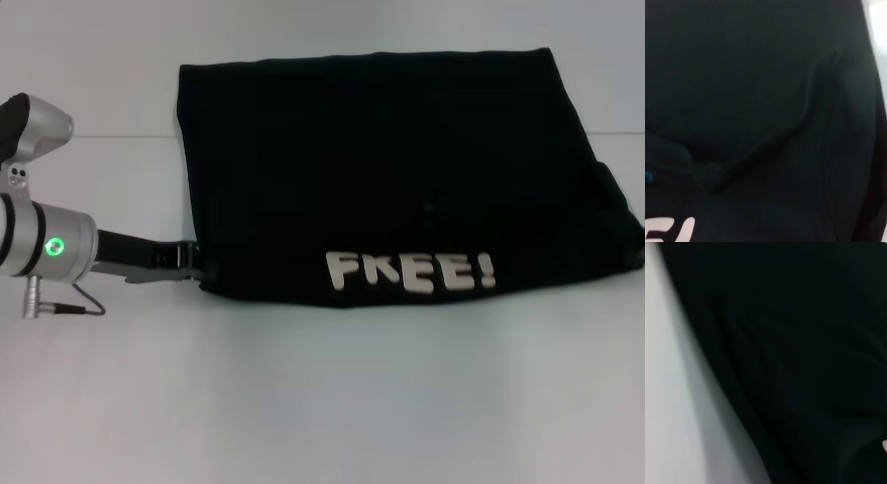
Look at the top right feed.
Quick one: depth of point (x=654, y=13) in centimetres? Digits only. 43.7
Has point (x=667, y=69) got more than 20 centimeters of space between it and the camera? yep
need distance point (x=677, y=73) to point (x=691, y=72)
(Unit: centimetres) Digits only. 1.9
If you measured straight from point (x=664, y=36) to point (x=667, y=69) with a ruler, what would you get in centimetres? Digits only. 5.3
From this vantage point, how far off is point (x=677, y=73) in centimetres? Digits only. 39.2
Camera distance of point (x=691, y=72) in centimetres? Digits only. 38.9
